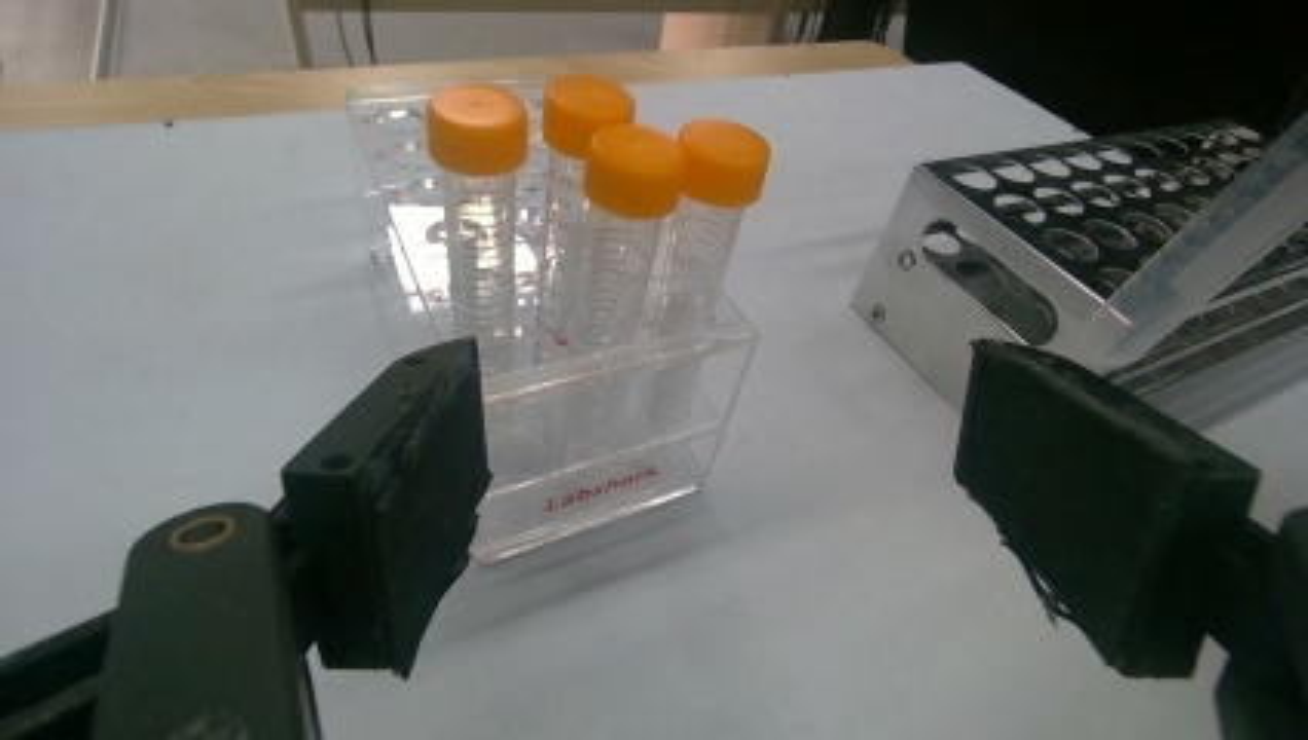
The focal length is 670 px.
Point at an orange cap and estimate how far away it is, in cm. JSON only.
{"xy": [473, 112], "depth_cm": 13.6}
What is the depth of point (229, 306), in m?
0.253
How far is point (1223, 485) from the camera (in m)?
0.063
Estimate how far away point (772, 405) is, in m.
0.258
